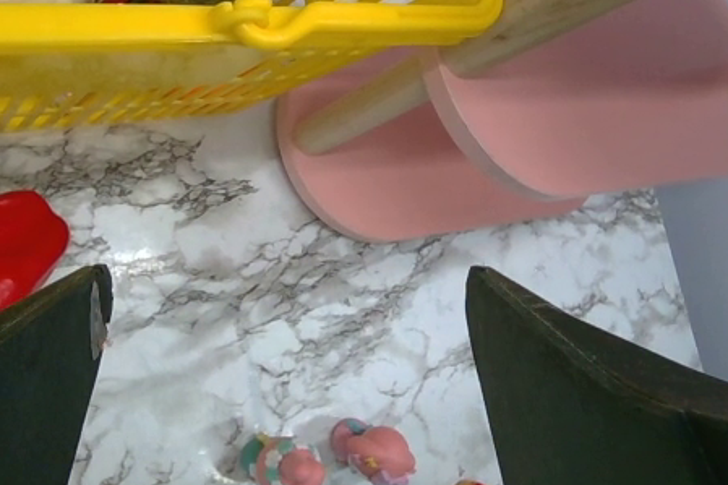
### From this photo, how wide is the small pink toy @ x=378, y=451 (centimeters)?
3.6 centimetres

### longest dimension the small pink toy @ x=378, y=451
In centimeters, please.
6.5 centimetres

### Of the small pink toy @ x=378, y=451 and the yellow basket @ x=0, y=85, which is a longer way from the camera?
the small pink toy

